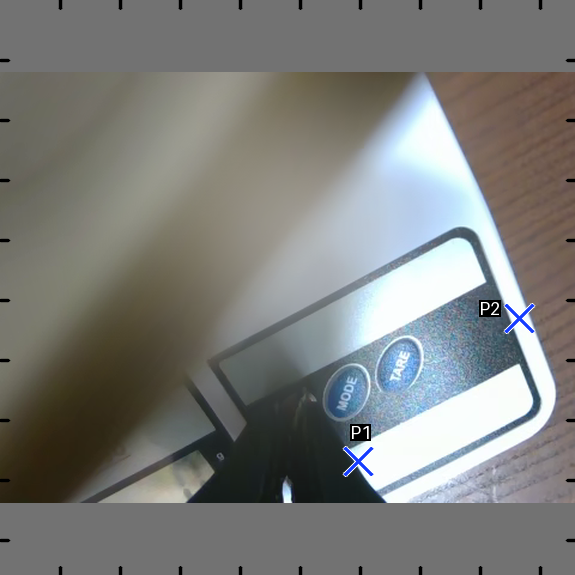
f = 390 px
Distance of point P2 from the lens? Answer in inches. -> 3.6
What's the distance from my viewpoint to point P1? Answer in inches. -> 3.9
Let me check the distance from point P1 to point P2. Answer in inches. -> 2.1
